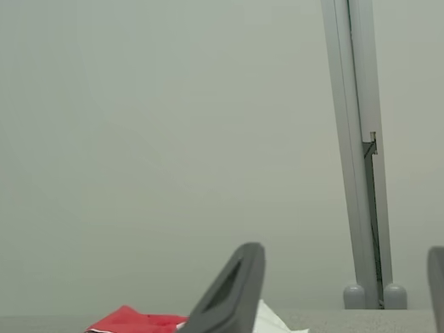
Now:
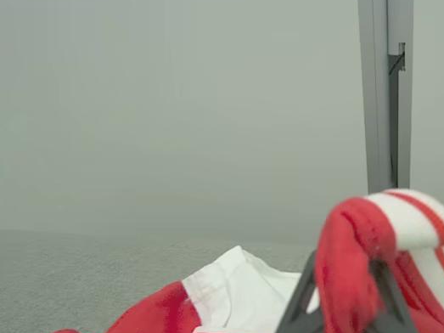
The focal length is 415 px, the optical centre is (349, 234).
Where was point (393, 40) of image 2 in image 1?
[365, 130]
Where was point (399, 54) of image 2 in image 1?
[371, 141]
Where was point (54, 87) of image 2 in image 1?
[64, 184]
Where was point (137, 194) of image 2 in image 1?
[138, 276]
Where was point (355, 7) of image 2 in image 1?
[331, 106]
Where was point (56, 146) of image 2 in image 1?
[62, 236]
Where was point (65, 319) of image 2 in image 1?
out of view
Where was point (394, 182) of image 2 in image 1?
[376, 249]
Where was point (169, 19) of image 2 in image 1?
[171, 122]
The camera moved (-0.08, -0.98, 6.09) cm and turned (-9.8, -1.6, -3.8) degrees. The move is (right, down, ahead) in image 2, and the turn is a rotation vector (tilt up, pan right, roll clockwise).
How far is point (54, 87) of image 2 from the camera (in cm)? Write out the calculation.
Same point in image 1: (64, 184)
Lens distortion: too large to triangulate
Estimated depth ≈ 66.9 cm
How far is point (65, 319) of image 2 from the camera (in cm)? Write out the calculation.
Same point in image 1: out of view, so can't triangulate
Estimated depth ≈ 30.0 cm
